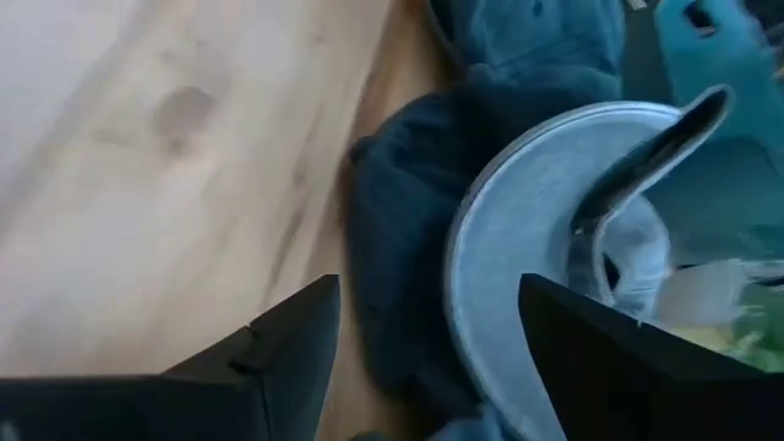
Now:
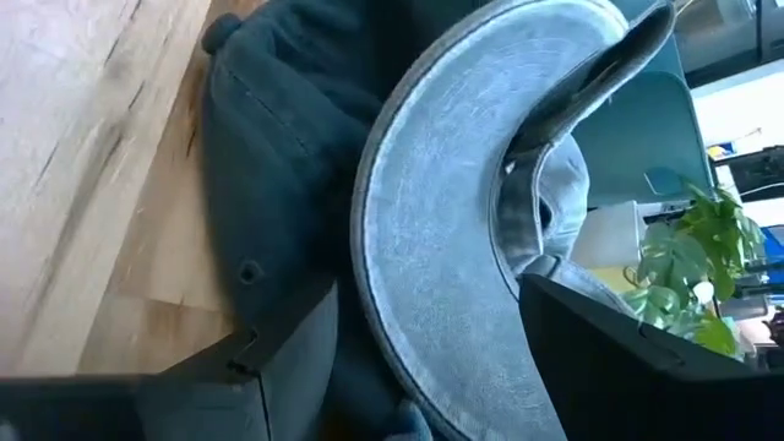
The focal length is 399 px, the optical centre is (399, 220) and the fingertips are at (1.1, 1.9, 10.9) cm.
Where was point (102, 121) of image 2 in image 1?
[290, 215]
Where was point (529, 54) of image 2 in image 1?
[580, 149]
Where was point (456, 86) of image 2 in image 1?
[518, 177]
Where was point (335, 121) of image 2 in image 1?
[435, 204]
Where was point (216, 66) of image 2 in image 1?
[357, 172]
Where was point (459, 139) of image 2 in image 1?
[528, 212]
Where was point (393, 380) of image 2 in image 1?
[473, 391]
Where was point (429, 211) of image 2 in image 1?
[505, 266]
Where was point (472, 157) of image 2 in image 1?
[540, 224]
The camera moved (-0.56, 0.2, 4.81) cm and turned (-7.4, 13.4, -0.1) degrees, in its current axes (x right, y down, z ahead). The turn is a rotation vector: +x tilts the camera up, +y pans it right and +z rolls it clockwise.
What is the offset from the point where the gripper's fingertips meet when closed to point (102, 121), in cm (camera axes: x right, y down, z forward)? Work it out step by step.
Same point in image 1: (290, 215)
Lens distortion: small
Corrected for the turn = (290, 215) rotated by (7.4, -13.4, 0.1) degrees = (179, 159)
Shift in x = 179 - 102 = 77 px
Pixels from centre = 179 - 399 = -220 px
Depth = (focal length * move right - pixels from centre * move ahead) / shift = (399 * (-0.56) - (-220) * 4.81) / 77 = (-223.44 - (-1058.2)) / 77 = 834.76 / 77 = 10.8 cm
Right of the camera = (x - centre x) * depth / focal length = (102 - 399) * 10.8 / 399 = -8.0 cm
Down from the camera = (y - centre y) * depth / focal length = (121 - 220) * 10.8 / 399 = -2.7 cm
Offset = (right, down, depth) - fingertips = (-8.0, -2.7, 10.8) - (1.1, 1.9, 10.9) = (-9.1, -4.6, -0.1) cm
Between the fingers? no
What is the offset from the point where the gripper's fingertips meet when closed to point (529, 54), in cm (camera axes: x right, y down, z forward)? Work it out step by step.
Same point in image 1: (580, 149)
Lens distortion: small
Corrected for the turn = (580, 149) rotated by (7.4, -13.4, 0.1) degrees = (480, 102)
Shift in x = 480 - 529 = -49 px
Pixels from centre = 480 - 399 = 81 px
Depth = (focal length * move right - pixels from centre * move ahead) / shift = (399 * (-0.56) - 81 * 4.81) / (-49) = (-223.44 - 389.61) / (-49) = -613.05 / (-49) = 12.5 cm
Right of the camera = (x - centre x) * depth / focal length = (529 - 399) * 12.5 / 399 = 4.1 cm
Down from the camera = (y - centre y) * depth / focal length = (54 - 220) * 12.5 / 399 = -5.2 cm
Offset = (right, down, depth) - fingertips = (4.1, -5.2, 12.5) - (1.1, 1.9, 10.9) = (3.0, -7.1, 1.6) cm
Between the fingers? no
